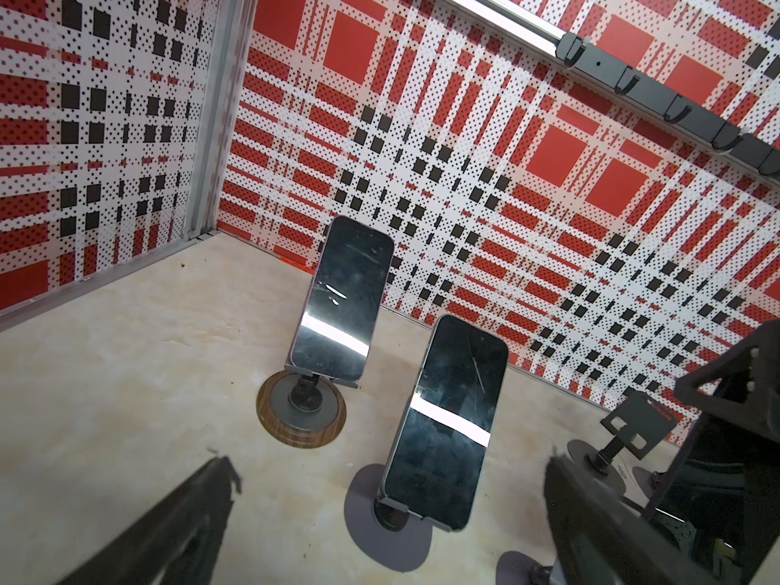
### Is rightward gripper motion going to take it toward the glossy phone? Answer yes or no.
yes

### Imagine someone sliding the glossy phone over to the wood-rimmed stand @ <313, 430>. Right or left, in the image?
left

